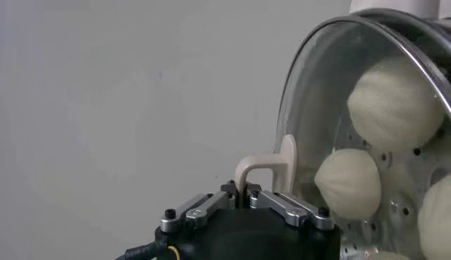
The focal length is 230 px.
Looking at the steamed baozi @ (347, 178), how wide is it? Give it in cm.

6 cm

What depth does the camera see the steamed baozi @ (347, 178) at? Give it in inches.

9 in

